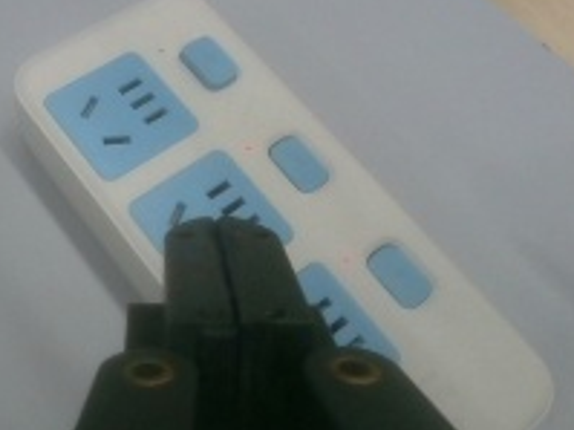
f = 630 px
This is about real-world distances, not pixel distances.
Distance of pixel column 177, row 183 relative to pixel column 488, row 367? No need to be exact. Around 10 centimeters
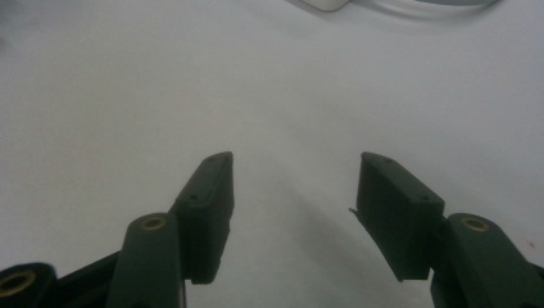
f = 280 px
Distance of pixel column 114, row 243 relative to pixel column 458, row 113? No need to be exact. Around 21 centimeters
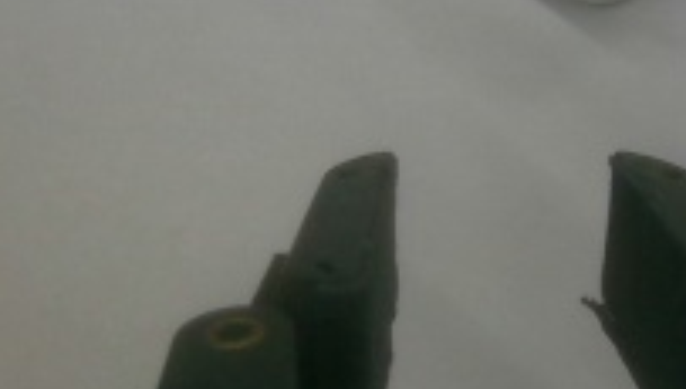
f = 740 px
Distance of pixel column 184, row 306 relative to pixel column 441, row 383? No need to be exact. Around 6 centimeters
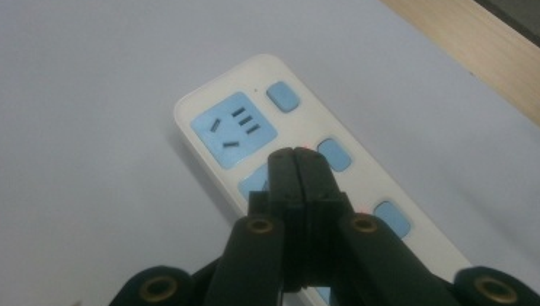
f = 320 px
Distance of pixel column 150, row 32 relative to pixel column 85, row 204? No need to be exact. Around 12 centimeters
